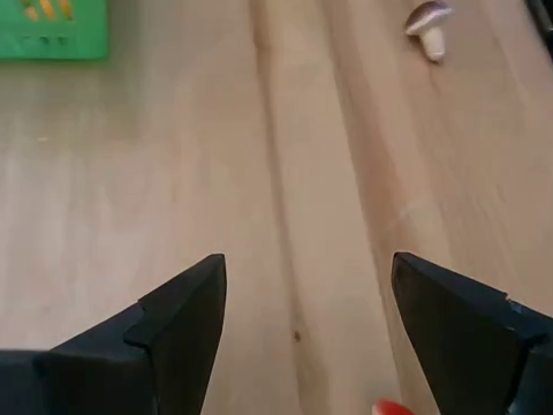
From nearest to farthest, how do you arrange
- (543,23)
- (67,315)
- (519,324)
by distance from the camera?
(519,324) < (67,315) < (543,23)

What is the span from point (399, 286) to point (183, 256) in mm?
98

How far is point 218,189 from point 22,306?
93 millimetres

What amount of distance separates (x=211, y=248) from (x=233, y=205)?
0.078 feet

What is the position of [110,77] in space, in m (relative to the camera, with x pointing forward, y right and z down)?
(0.190, -0.085, -0.066)

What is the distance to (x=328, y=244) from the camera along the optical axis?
18.5 centimetres

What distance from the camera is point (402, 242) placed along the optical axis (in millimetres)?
195

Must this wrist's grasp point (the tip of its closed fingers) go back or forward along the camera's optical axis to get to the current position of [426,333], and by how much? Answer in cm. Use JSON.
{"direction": "back", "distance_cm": 2.2}

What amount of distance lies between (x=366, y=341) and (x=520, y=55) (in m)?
0.248

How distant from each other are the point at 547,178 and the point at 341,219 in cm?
15.0

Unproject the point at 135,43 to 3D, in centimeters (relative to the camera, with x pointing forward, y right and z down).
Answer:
(20.1, -7.7, -8.9)

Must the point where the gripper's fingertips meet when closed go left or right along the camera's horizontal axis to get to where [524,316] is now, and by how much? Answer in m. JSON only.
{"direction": "right", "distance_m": 0.036}

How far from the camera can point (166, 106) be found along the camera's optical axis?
19.2 centimetres

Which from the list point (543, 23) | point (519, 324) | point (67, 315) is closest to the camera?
point (519, 324)

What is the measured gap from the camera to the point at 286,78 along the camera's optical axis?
8.53 inches

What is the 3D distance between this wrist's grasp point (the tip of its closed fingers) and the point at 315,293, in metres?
0.068

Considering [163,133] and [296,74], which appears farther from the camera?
[296,74]

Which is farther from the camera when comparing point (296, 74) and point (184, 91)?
point (296, 74)

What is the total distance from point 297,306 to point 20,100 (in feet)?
0.530

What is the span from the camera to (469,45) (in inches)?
10.55

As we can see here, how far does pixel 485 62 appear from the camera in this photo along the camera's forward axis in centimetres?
26.5

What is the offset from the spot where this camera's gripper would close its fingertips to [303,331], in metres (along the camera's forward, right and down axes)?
(0.057, 0.003, 0.035)

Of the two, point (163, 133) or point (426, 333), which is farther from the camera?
point (163, 133)

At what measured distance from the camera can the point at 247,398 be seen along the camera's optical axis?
151 millimetres

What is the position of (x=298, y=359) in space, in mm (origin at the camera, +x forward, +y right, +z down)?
(161, 10, 66)

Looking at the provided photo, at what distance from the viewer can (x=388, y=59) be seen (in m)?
0.243

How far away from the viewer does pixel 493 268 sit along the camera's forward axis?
0.203 meters
